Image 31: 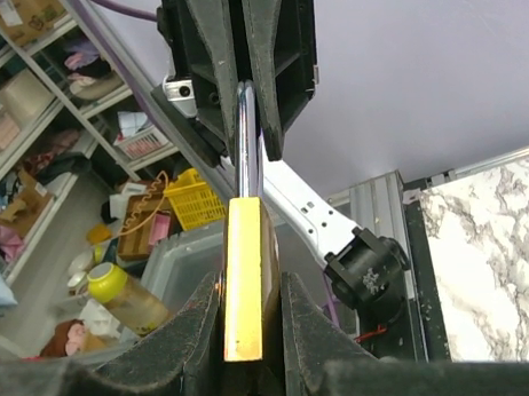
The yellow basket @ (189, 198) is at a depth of 203 centimeters.
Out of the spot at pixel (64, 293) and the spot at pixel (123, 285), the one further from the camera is the spot at pixel (64, 293).
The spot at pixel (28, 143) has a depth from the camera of 226 centimeters.
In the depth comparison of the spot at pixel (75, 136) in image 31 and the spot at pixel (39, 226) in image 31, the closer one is the spot at pixel (39, 226) in image 31.
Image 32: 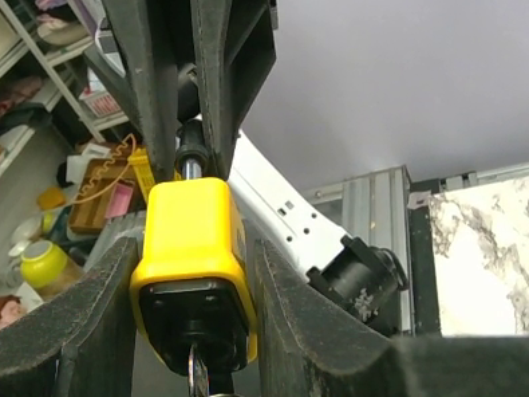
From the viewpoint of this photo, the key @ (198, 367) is 13 centimeters away.
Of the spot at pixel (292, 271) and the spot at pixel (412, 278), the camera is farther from the spot at pixel (412, 278).
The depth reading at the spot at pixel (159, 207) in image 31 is 226 centimeters.
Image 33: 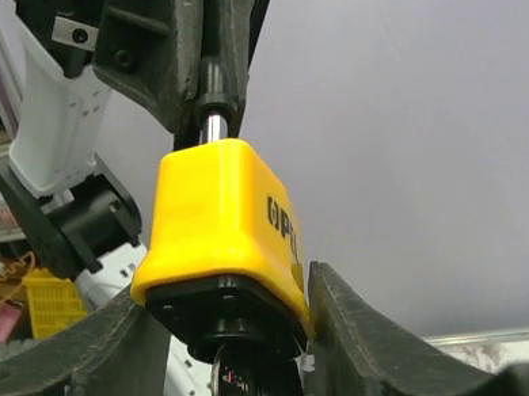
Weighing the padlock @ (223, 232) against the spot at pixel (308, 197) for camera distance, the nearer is the padlock @ (223, 232).
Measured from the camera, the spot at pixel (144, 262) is 11 centimeters away.
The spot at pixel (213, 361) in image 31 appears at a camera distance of 9 centimeters.
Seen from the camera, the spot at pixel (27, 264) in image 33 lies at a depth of 221 centimeters.
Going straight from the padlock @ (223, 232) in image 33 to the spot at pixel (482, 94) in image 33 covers 61 centimeters.
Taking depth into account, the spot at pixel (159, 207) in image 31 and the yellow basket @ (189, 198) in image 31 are 30 centimeters apart.
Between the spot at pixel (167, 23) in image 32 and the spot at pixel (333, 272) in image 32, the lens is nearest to the spot at pixel (167, 23) in image 32.
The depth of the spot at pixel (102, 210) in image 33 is 50 centimeters.
